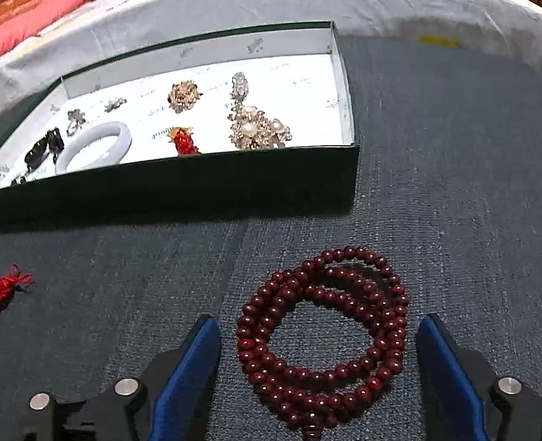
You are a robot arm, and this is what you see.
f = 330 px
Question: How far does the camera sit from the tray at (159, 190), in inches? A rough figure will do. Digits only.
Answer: 6

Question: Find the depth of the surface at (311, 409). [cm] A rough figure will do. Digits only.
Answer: 10

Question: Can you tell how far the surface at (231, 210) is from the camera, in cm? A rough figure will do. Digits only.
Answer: 17

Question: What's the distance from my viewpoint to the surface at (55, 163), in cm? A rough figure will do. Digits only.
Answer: 24

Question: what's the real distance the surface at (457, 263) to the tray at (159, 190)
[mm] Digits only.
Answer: 149

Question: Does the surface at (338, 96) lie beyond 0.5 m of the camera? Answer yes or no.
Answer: no

